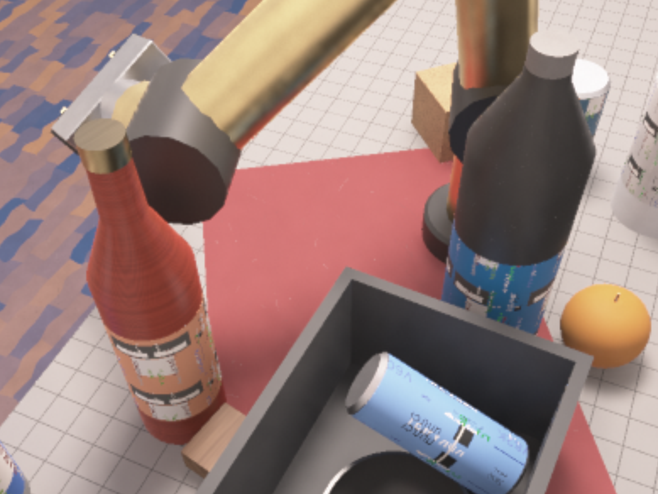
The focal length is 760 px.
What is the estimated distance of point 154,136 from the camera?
1.648ft

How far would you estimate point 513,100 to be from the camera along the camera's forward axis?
0.502 m

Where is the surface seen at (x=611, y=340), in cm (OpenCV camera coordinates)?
(23.7, 7.9, 64.0)

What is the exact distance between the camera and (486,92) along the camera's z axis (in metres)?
0.631

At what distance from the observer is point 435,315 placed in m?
0.586

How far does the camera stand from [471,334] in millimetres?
581

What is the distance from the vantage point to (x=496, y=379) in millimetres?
604

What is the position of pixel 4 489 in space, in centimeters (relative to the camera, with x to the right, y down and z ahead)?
(-24.9, 18.6, 56.2)

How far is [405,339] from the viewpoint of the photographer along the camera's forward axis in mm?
625

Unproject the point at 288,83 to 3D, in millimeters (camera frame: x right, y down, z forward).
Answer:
(-29, -112, 535)

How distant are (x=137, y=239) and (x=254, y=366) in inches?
9.56

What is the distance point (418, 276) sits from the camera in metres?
0.764

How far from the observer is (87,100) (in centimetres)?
65.7
